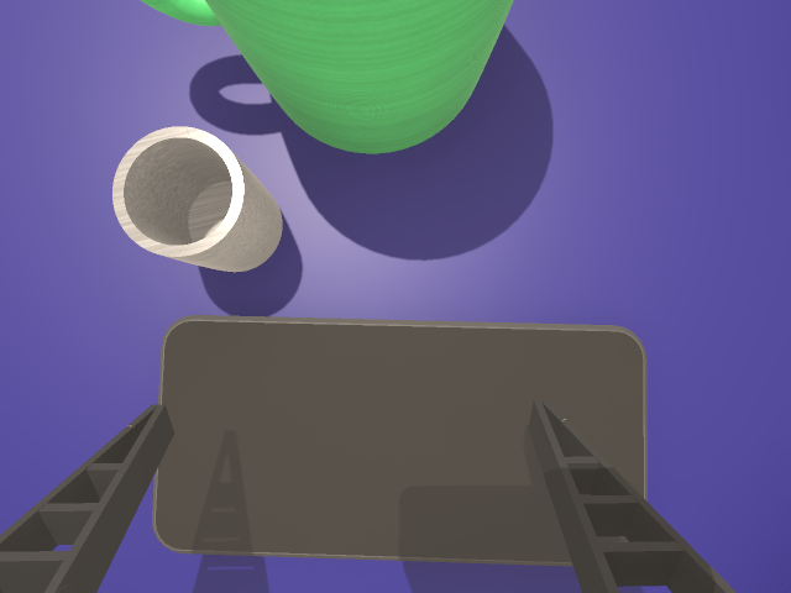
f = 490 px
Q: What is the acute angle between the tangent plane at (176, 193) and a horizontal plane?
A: 89°
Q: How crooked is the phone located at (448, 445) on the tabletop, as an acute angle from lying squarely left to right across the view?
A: 1°
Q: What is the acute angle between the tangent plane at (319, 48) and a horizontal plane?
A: 89°
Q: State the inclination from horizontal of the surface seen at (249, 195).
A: 89°
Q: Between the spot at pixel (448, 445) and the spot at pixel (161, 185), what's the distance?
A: 4.5 in
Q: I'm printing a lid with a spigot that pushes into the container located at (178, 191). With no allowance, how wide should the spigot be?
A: 1.1 in
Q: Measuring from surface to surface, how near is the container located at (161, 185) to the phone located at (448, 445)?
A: 0.6 in
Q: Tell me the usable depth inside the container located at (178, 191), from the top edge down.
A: 1.4 in
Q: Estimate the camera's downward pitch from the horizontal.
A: 86°
